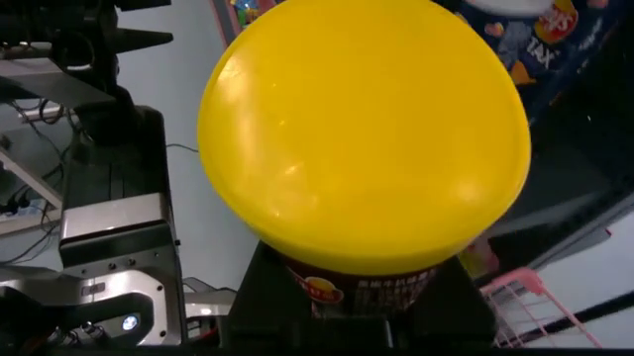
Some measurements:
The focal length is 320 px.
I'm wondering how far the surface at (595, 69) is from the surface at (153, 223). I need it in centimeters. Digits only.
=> 59
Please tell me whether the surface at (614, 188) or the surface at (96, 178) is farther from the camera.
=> surface at (96, 178)
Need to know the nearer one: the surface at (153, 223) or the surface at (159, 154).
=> surface at (153, 223)
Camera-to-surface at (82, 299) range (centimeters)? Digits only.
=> 40
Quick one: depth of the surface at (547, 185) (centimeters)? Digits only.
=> 41
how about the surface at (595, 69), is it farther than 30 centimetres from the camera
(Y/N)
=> Y.
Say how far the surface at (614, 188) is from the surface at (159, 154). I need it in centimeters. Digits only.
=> 64
